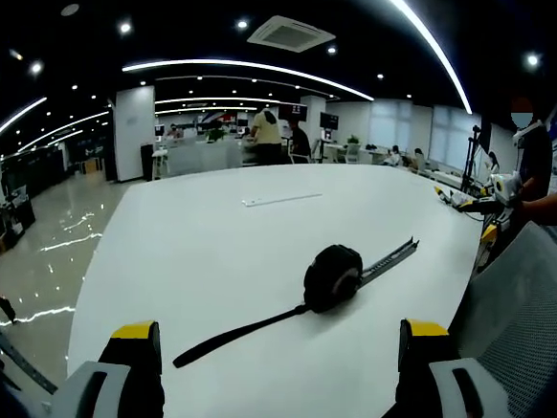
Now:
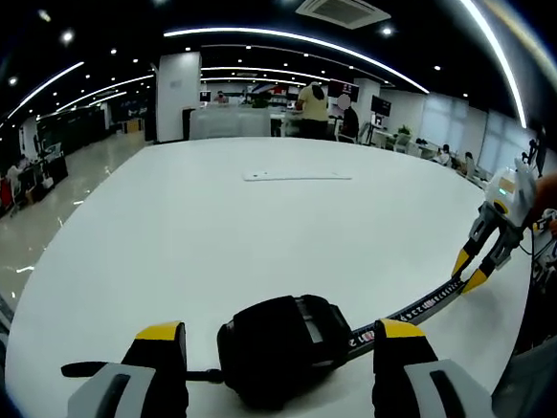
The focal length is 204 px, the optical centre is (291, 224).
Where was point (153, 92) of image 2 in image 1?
[110, 129]
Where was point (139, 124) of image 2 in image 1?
[96, 164]
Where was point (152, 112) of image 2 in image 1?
[111, 150]
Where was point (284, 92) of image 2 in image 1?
[233, 118]
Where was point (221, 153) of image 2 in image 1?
[212, 186]
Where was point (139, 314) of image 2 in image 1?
[229, 301]
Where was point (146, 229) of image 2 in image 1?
[193, 249]
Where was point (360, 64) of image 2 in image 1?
[306, 83]
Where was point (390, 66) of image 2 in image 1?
[336, 81]
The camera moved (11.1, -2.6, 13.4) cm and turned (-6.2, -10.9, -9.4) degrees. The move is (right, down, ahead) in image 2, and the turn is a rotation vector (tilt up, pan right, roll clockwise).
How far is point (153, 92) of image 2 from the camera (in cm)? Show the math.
Same point in image 1: (110, 129)
Lens distortion: too large to triangulate
Depth ~ 344.7 cm
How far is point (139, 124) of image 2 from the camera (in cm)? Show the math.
Same point in image 1: (96, 164)
Lens distortion: too large to triangulate
Depth ~ 370.9 cm
